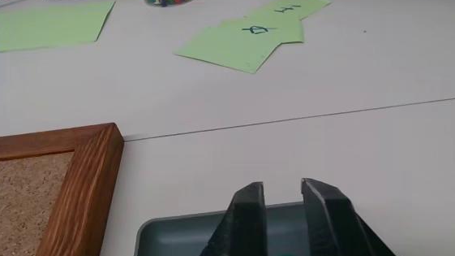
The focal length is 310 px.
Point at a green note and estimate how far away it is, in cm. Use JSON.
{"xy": [298, 3], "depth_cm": 32.3}
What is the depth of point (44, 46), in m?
0.275
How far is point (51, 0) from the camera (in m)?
0.357
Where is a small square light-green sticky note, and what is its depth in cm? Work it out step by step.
Position in the image: (285, 28)
Endpoints: (222, 22), (302, 31)
Span in the image = sqrt((302 - 222)**2 + (31 - 22)**2) = 81 px
True span ~ 7.7 cm
Distance = focal length * true span / span in the image = 310 * 7.7 / 81 = 29.5 cm
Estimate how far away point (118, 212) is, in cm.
14.8
